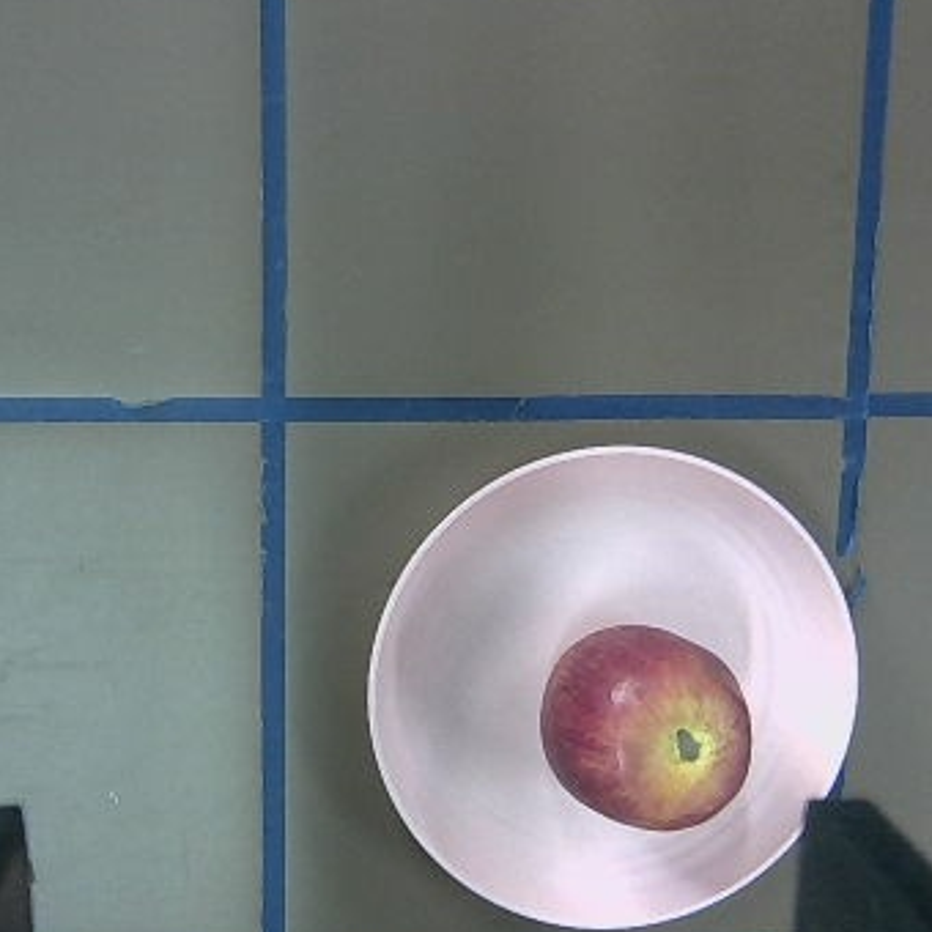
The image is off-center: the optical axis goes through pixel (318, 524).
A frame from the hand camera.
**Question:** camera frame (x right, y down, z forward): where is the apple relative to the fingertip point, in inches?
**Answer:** (4.3, 1.4, 12.0)

